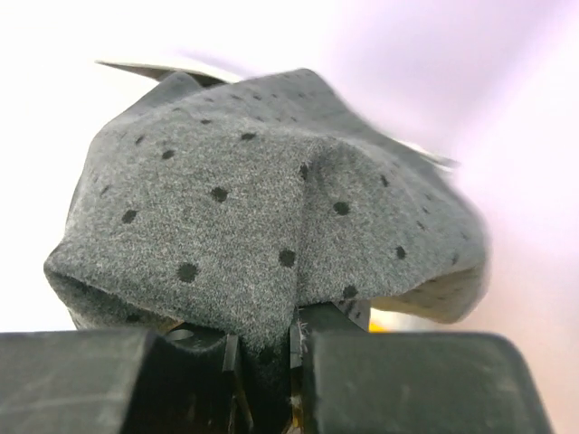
Prompt: Does the point at (477,162) appear closer to the camera than the point at (399,285) in this picture?
Response: no

Prompt: Say which is more distant from the camera: the point at (420,400) or the point at (300,201).
Response: the point at (300,201)

Prompt: distance from camera to the point at (210,60)?
Response: approximately 30.8 inches

Prompt: What depth would a depth sensor at the camera report for the point at (409,84)?
Response: approximately 24.9 inches

Prompt: Camera-to-point at (90,388) range?
Response: approximately 1.2 inches

